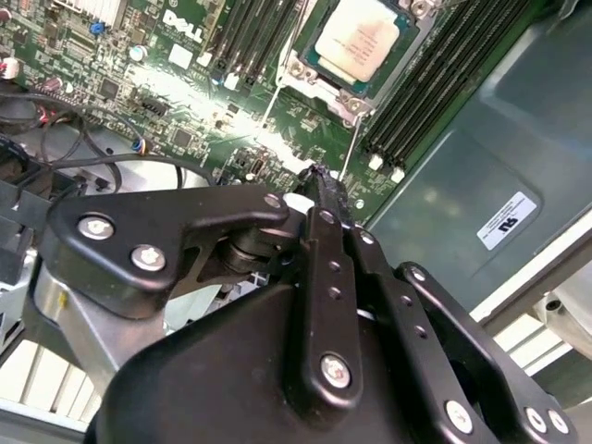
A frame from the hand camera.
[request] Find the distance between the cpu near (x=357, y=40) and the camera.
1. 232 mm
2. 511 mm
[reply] 1
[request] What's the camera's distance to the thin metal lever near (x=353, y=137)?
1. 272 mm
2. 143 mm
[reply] 1
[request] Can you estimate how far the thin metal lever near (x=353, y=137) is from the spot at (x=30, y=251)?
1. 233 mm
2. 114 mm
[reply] 1
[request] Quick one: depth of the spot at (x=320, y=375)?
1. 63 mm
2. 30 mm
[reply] 1
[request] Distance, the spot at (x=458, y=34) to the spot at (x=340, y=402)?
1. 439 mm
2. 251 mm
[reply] 2
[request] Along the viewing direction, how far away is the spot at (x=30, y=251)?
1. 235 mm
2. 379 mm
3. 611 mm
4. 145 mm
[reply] 1
